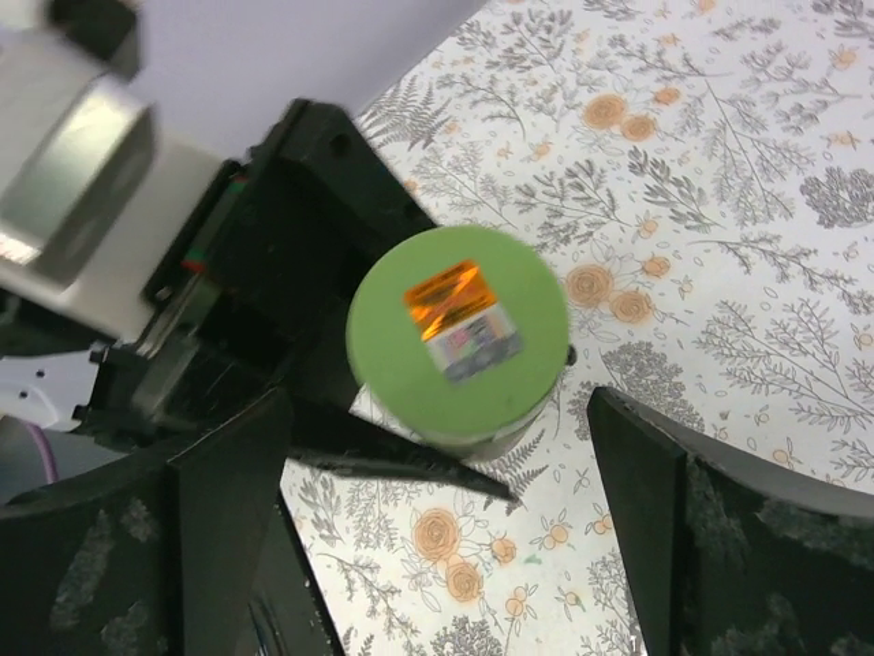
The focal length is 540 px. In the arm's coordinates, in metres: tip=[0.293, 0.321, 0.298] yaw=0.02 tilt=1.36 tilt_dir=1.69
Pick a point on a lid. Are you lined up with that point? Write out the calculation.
Lid: at (456, 328)
Spot straight below the gripper: (436, 403)
Offset right in the image ≈ 0.019 m
Offset up in the image ≈ 0.005 m
Image right, in the arm's axes = (cos(yaw), sin(yaw)) = (cos(0.02), sin(0.02)) = (1.000, 0.020)
Image up, in the arm's axes = (-sin(yaw), cos(yaw)) = (-0.020, 1.000)
Move = offset right × image right + offset up × image up = 0.019 × (1.000, 0.020) + 0.005 × (-0.020, 1.000) = (0.019, 0.005) m
Target = tip + move = (0.293, 0.321) + (0.019, 0.005) = (0.312, 0.326) m
Length of the move = √(0.019² + 0.005²) = 0.01965 m
Lined up (within 0.02 m)? 0.01965 < 0.02, so yes
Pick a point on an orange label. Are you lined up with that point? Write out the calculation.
Orange label: at (451, 297)
Spot straight below the gripper: (436, 403)
Offset right in the image ≈ 0.019 m
Offset up in the image ≈ 0.012 m
Image right, in the arm's axes = (cos(yaw), sin(yaw)) = (cos(0.02), sin(0.02)) = (1.000, 0.020)
Image up, in the arm's axes = (-sin(yaw), cos(yaw)) = (-0.020, 1.000)
Move = offset right × image right + offset up × image up = 0.019 × (1.000, 0.020) + 0.012 × (-0.020, 1.000) = (0.019, 0.012) m
Target = tip + move = (0.293, 0.321) + (0.019, 0.012) = (0.312, 0.333) m
Length of the move = √(0.019² + 0.012²) = 0.022 m
Lined up (within 0.02 m)? 0.022 ≥ 0.02, so no
